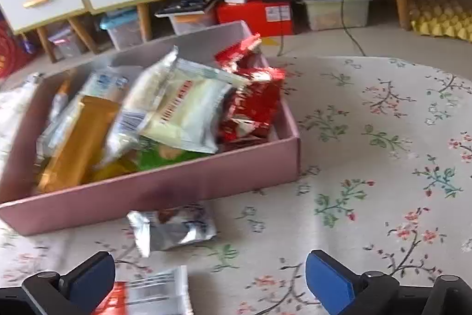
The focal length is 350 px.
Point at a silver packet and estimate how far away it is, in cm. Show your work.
Location: (158, 230)
Opposite edges: (134, 235), (210, 214)
Apparent size = sqrt((210 - 134)^2 + (235 - 214)^2) = 79 px
Physical size ≈ 5.7 cm
Distance from the camera = focal length * physical size / apparent size = 350 * 5.7 / 79 = 25.3 cm
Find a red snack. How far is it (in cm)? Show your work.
Location: (250, 115)
Opposite edges: (232, 99), (276, 112)
Apparent size = sqrt((276 - 232)^2 + (112 - 99)^2) = 46 px
Physical size ≈ 3.5 cm
Distance from the camera = focal length * physical size / apparent size = 350 * 3.5 / 46 = 26.6 cm
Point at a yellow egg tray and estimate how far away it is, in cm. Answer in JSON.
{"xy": [439, 17], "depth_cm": 87.2}
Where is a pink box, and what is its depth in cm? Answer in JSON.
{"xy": [262, 165], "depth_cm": 24.3}
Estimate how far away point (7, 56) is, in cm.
127.3
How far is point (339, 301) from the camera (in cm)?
9.9
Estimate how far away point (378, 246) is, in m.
0.209
